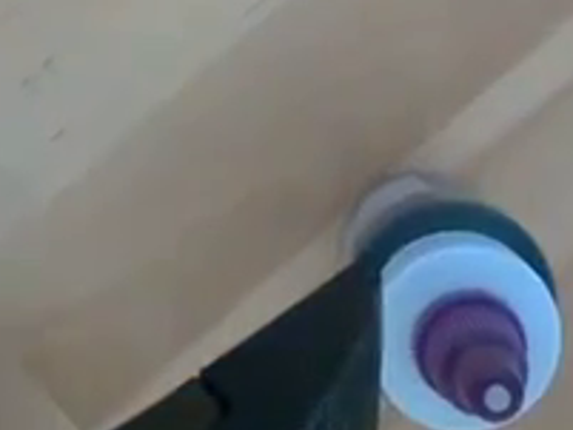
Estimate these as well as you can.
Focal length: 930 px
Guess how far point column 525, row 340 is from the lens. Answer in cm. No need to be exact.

13 cm

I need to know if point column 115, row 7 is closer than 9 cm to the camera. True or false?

false

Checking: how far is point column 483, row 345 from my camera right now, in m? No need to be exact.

0.12 m

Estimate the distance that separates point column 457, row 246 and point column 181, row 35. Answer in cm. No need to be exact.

11 cm

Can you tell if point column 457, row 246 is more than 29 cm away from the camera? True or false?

false

